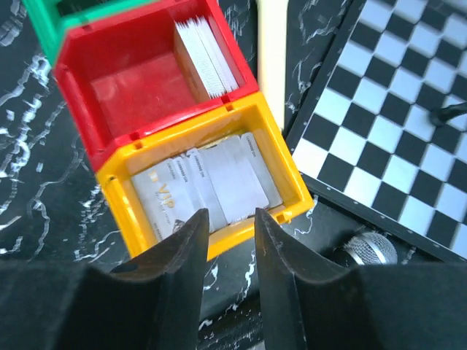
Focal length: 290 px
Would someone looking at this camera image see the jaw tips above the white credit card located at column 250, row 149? No
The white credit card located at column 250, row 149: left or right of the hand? Right
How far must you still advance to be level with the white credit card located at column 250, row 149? 15.7 cm
